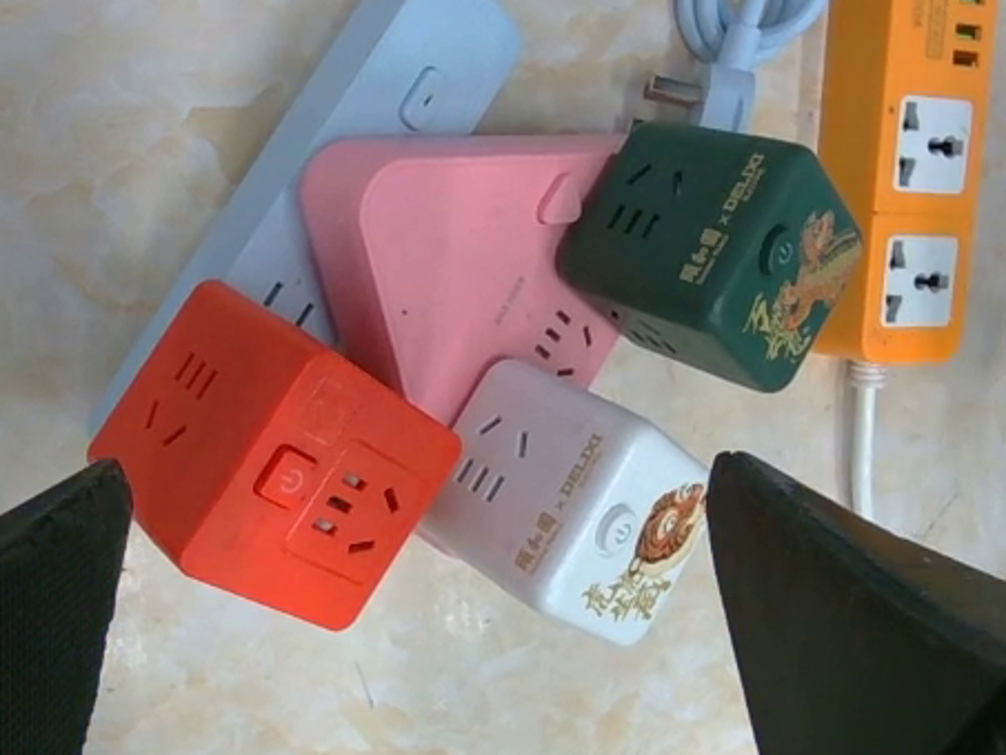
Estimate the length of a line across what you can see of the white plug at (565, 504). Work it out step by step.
Actual size ≈ 5.5 cm
Endpoints: (519, 598), (615, 406)
Size in the image = √((615 − 519)² + (598 − 406)²) = 215 px
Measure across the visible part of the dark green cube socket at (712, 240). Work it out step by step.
Actual size ≈ 7.5 cm
Endpoints: (600, 175), (829, 307)
Size in the image = √((829 − 600)² + (307 − 175)²) = 264 px
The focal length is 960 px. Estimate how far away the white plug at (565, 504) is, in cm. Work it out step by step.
Distance = focal length × actual size ÷ size in the image = 960 × 5.5 ÷ 215 = 24.6 cm
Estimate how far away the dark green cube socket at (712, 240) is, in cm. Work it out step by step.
Distance = focal length × actual size ÷ size in the image = 960 × 7.5 ÷ 264 = 27.3 cm
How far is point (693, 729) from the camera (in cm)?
38.7
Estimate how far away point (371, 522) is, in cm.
23.6
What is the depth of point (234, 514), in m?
0.211
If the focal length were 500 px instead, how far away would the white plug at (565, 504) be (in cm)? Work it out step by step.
Distance = focal length × actual size ÷ size in the image = 500 × 5.5 ÷ 215 = 12.8 cm
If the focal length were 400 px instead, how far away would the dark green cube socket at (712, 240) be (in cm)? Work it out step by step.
Distance = focal length × actual size ÷ size in the image = 400 × 7.5 ÷ 264 = 11.4 cm
